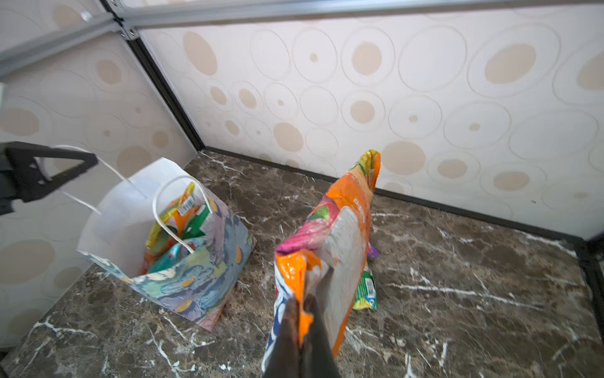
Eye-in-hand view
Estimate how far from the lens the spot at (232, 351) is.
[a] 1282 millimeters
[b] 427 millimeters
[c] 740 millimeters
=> b
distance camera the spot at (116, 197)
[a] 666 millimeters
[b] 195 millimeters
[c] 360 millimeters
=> c
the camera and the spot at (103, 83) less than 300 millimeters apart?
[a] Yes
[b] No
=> b
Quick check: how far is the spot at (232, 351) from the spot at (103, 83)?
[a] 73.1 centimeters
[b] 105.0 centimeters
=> a
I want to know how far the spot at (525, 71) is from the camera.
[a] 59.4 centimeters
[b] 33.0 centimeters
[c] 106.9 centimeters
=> b
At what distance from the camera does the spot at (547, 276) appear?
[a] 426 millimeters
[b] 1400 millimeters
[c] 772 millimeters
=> a
